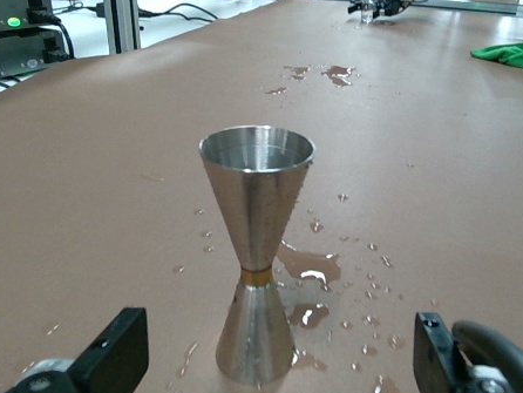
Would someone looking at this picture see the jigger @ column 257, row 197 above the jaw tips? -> Yes.
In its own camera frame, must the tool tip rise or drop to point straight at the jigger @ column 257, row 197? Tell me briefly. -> Up, in its own frame.
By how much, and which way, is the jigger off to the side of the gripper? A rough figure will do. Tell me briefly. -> Looks like 1 centimeter to the left.
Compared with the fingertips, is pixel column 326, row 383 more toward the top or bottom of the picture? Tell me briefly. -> Pixel column 326, row 383 is nearer the bottom of the picture than the fingertips.
